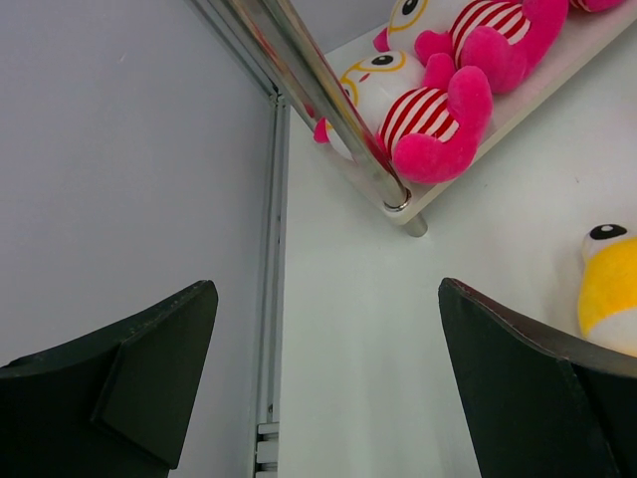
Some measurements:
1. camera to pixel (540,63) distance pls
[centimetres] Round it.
Approx. 39 cm.
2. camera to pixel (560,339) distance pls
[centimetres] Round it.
Approx. 9 cm.
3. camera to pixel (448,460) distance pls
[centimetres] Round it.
Approx. 33 cm.
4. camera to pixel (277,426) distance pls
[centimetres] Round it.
Approx. 43 cm.
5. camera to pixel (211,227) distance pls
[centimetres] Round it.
Approx. 54 cm.
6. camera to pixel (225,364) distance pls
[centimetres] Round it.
Approx. 48 cm.
